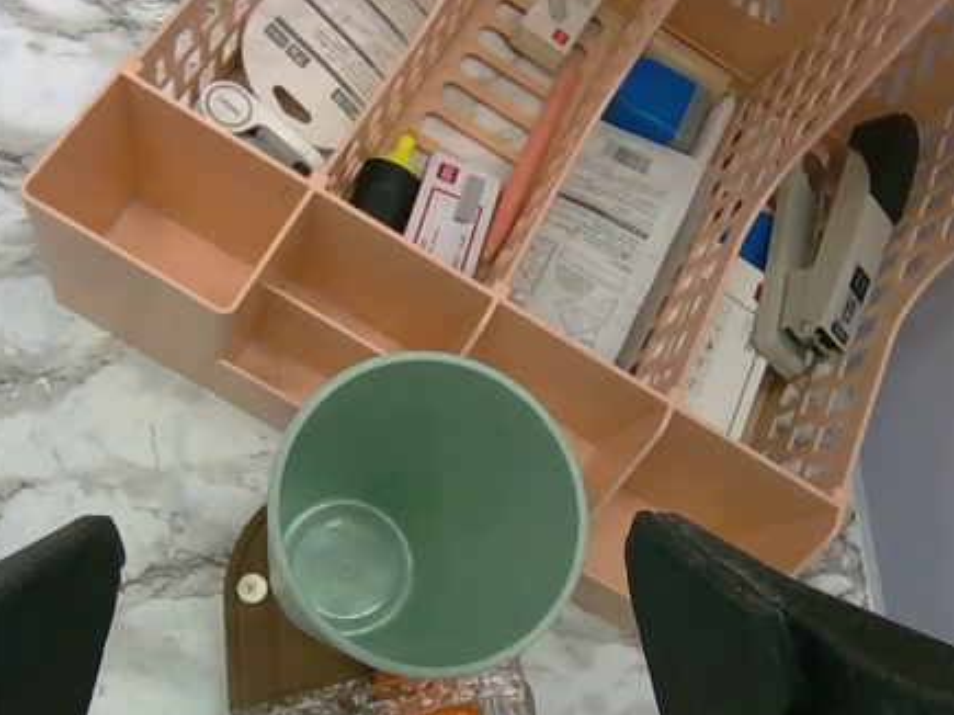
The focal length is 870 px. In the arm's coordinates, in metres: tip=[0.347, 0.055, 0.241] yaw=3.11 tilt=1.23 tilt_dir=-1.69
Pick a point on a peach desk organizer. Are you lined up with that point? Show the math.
Peach desk organizer: pixel (862, 29)
Going straight down, the gripper lands at: (310, 591)
Offset right in the picture ≈ 0.237 m
Offset up in the picture ≈ 0.251 m
Picture right, in the arm's axes = (cos(yaw), sin(yaw)) = (cos(3.11), sin(3.11)) = (-1.000, 0.032)
Picture up, in the arm's axes = (-sin(yaw), cos(yaw)) = (-0.032, -1.000)
Move = offset right × picture right + offset up × picture up = 0.237 × (-1.000, 0.032) + 0.251 × (-0.032, -1.000) = (-0.245, -0.243) m
Goal = tip + move = (0.347, 0.055) + (-0.245, -0.243) = (0.102, -0.188) m
Distance to move = √((-0.245)² + (-0.243)²) = 0.345 m
Lined up (within 0.02 m)? 0.345 ≥ 0.02, so no
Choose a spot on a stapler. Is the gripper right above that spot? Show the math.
Stapler: pixel (830, 248)
Going straight down, the gripper lands at: (310, 591)
Offset right in the picture ≈ 0.256 m
Offset up in the picture ≈ 0.180 m
Picture right, in the arm's axes = (cos(yaw), sin(yaw)) = (cos(3.11), sin(3.11)) = (-1.000, 0.032)
Picture up, in the arm's axes = (-sin(yaw), cos(yaw)) = (-0.032, -1.000)
Move = offset right × picture right + offset up × picture up = 0.256 × (-1.000, 0.032) + 0.180 × (-0.032, -1.000) = (-0.262, -0.172) m
Goal = tip + move = (0.347, 0.055) + (-0.262, -0.172) = (0.085, -0.117) m
Distance to move = √((-0.262)² + (-0.172)²) = 0.313 m
Lined up (within 0.02 m)? 0.313 ≥ 0.02, so no
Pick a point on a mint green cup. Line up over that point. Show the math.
Mint green cup: pixel (424, 505)
Going straight down, the gripper lands at: (310, 591)
Offset right in the picture ≈ 0.055 m
Offset up in the picture ≈ 0.046 m
Picture right, in the arm's axes = (cos(yaw), sin(yaw)) = (cos(3.11), sin(3.11)) = (-1.000, 0.032)
Picture up, in the arm's axes = (-sin(yaw), cos(yaw)) = (-0.032, -1.000)
Move = offset right × picture right + offset up × picture up = 0.055 × (-1.000, 0.032) + 0.046 × (-0.032, -1.000) = (-0.056, -0.044) m
Goal = tip + move = (0.347, 0.055) + (-0.056, -0.044) = (0.291, 0.011) m
Distance to move = √((-0.056)² + (-0.044)²) = 0.071 m
Lined up before moving (within 0.02 m)? 0.071 ≥ 0.02, so no
